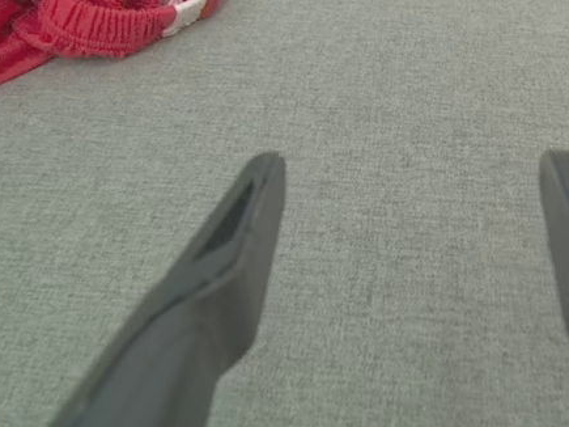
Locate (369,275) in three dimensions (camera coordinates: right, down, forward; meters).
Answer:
(0.027, 0.019, 0.193)

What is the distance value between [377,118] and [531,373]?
0.364 ft

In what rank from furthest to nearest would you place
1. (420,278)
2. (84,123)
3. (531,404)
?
(84,123) > (420,278) > (531,404)

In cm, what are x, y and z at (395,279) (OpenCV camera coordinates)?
(3.4, 2.0, 19.2)

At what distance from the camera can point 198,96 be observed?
25.8cm

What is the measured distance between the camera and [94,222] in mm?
221

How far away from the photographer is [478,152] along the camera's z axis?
218 millimetres

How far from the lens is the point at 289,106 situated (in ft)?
0.808

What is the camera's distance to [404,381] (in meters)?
0.173

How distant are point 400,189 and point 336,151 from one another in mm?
29

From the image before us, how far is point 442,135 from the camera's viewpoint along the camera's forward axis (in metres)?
0.227

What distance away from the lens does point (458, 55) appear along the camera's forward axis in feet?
0.847

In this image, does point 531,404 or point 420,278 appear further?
point 420,278

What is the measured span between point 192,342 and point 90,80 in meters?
0.218

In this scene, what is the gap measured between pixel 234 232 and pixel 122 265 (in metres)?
0.127

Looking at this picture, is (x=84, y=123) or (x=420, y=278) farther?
(x=84, y=123)

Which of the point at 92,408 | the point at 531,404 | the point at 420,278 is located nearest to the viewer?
the point at 92,408

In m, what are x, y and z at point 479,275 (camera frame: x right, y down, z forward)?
(0.060, 0.019, 0.188)

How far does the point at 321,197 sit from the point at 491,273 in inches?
2.46

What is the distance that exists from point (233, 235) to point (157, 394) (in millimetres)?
25

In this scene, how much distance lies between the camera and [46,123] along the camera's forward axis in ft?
0.844

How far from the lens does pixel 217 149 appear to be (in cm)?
23.6
